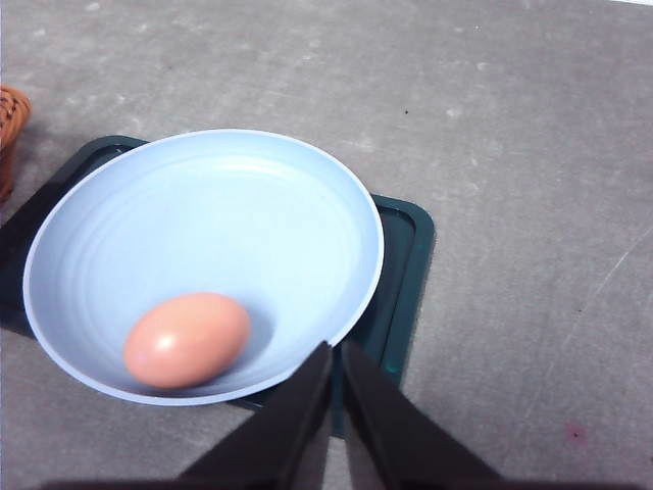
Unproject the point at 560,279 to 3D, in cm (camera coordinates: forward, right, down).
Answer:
(29.0, 14.1, 2.2)

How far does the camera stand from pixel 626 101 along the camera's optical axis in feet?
1.34

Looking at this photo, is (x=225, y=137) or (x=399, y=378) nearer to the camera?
(x=399, y=378)

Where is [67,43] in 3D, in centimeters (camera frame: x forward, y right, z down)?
(45.2, -26.1, -19.6)

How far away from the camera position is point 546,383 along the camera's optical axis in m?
0.25

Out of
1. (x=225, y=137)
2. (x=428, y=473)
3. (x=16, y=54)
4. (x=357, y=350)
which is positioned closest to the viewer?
(x=428, y=473)

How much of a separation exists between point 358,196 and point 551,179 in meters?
0.16

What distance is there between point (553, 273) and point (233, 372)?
0.20m

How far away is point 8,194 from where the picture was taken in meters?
0.32

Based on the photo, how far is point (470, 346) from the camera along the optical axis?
0.26 m

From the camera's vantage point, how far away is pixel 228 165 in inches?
12.85

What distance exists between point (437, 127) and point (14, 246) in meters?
0.32

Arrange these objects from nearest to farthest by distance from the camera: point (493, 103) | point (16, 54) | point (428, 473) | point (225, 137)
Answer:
1. point (428, 473)
2. point (225, 137)
3. point (493, 103)
4. point (16, 54)

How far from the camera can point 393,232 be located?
12.10 inches

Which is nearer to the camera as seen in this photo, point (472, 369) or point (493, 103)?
point (472, 369)

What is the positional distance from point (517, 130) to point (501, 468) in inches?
10.47

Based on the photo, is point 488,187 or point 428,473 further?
point 488,187

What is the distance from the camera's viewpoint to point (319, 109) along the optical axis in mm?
393

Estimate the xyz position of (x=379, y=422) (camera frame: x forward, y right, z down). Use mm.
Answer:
(81, 8, 31)

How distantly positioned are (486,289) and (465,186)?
9.0 centimetres

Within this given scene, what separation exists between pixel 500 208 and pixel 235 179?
0.19 meters

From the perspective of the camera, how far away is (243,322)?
22.9 centimetres

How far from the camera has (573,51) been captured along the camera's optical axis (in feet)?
1.51
